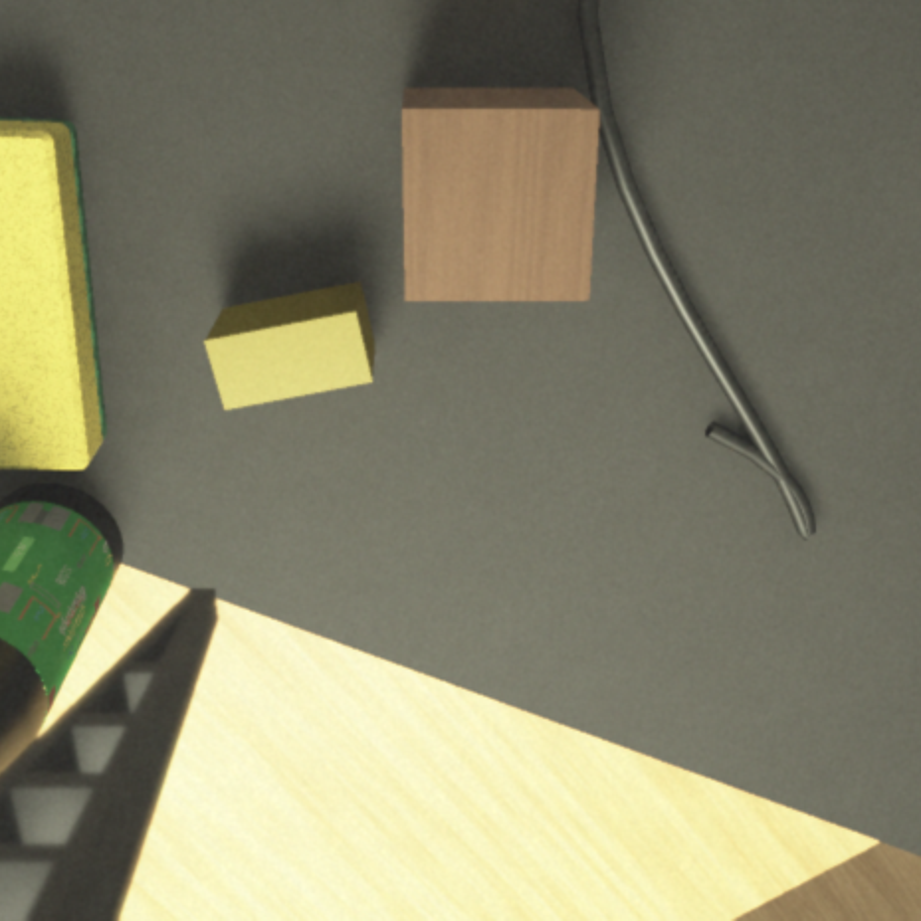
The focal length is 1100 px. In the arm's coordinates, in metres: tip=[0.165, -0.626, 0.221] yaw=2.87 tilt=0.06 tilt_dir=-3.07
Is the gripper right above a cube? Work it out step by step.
Cube: at (498, 193)
Spot straight below the gripper: (479, 223)
Error right in the picture ≈ 0.005 m
Error up in the picture ≈ 0.009 m
Picture right, in the arm's axes = (cos(yaw), sin(yaw)) = (cos(2.87), sin(2.87)) = (-0.963, 0.268)
Picture up, in the arm's axes = (-sin(yaw), cos(yaw)) = (-0.268, -0.963)
Move = error right × picture right + error up × picture up = 0.005 × (-0.963, 0.268) + 0.009 × (-0.268, -0.963) = (-0.007, -0.007) m
Goal = tip + move = (0.165, -0.626) + (-0.007, -0.007) = (0.158, -0.633) m
Distance to move = √((-0.007)² + (-0.007)²) = 0.010 m
Lined up (within 0.02 m)? 0.010 < 0.02, so yes
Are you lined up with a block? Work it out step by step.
Block: at (292, 345)
Spot straight below the gripper: (479, 223)
Error right in the picture ≈ -0.058 m
Error up in the picture ≈ -0.041 m
Picture right, in the arm's axes = (cos(yaw), sin(yaw)) = (cos(2.87), sin(2.87)) = (-0.963, 0.268)
Picture up, in the arm's axes = (-sin(yaw), cos(yaw)) = (-0.268, -0.963)
Move = error right × picture right + error up × picture up = -0.058 × (-0.963, 0.268) + (-0.041) × (-0.268, -0.963) = (0.067, 0.024) m
Goal = tip + move = (0.165, -0.626) + (0.067, 0.024) = (0.232, -0.602) m
Distance to move = √(0.067² + 0.024²) = 0.071 m
Lined up (within 0.02 m)? 0.071 ≥ 0.02, so no
